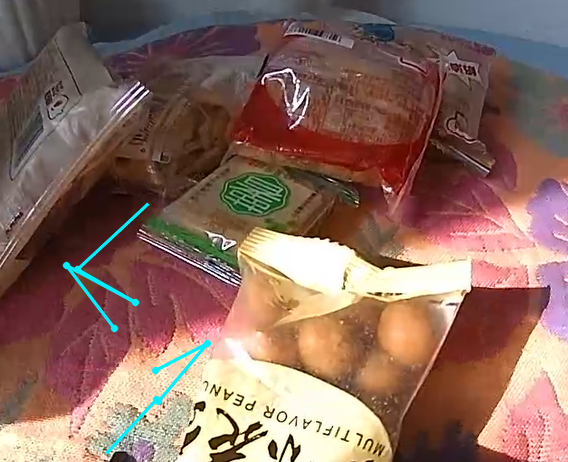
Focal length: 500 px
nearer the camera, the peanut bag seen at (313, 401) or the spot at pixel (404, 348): The peanut bag seen at (313, 401).
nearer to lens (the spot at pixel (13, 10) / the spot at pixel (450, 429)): The spot at pixel (450, 429).
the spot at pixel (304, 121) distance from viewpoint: 17.7 cm.
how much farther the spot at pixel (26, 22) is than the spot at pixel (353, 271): 18.6 cm.
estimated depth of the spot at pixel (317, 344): 11.7 cm.
